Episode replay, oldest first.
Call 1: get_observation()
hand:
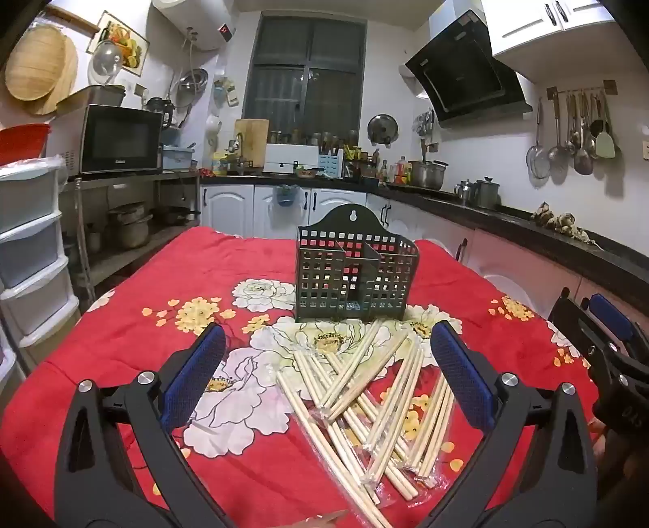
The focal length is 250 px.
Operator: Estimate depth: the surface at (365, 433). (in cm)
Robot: Roughly 17.7 cm.
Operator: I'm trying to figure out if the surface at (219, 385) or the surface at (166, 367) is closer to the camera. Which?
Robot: The surface at (166, 367).
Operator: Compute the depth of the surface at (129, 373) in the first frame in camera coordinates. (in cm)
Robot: Roughly 18.5 cm.
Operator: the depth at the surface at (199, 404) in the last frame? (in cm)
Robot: Roughly 18.1 cm.
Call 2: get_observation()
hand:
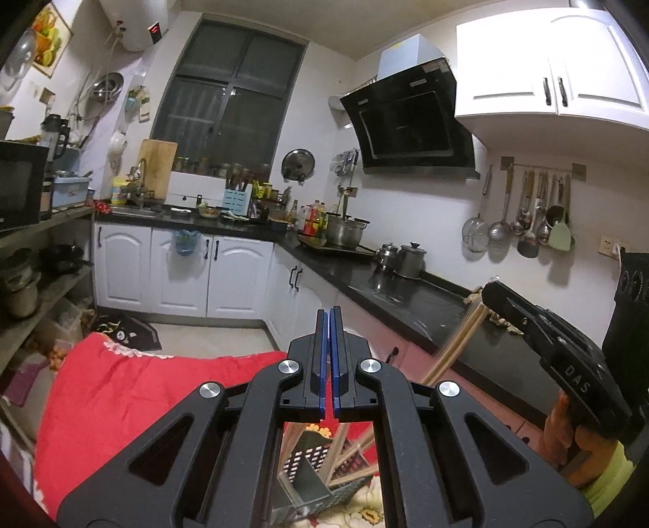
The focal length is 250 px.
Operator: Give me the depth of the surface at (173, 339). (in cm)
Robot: Roughly 133.6 cm.
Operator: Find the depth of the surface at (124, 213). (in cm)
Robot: Roughly 117.8 cm.
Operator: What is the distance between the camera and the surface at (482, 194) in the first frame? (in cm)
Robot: Roughly 108.6 cm.
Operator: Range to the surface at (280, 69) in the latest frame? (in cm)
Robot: Roughly 188.3 cm.
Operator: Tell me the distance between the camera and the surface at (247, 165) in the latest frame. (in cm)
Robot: Roughly 200.0 cm.
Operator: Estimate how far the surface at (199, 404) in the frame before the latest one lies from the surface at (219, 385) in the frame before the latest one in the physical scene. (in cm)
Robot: Roughly 3.2 cm.
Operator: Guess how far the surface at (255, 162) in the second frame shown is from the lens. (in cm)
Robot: Roughly 202.5 cm.
